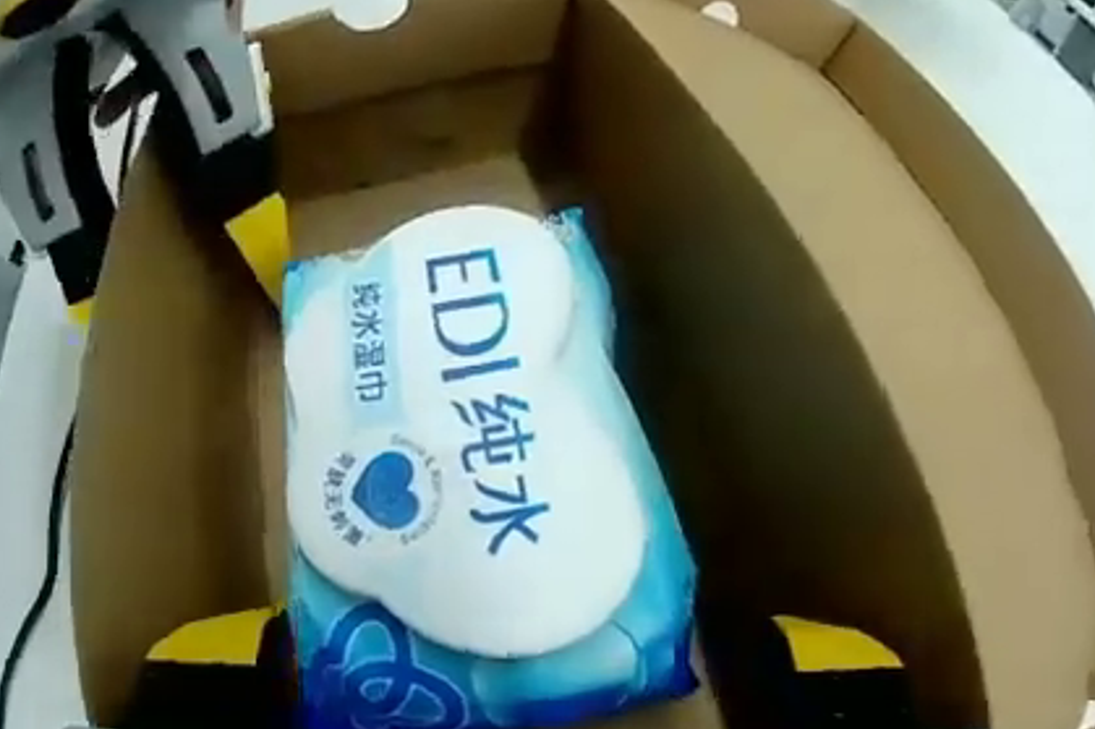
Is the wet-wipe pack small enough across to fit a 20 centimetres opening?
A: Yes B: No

A: Yes

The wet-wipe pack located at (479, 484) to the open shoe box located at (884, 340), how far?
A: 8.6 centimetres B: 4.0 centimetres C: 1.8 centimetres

A: 8.6 centimetres

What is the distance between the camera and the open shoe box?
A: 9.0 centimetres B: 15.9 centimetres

A: 9.0 centimetres

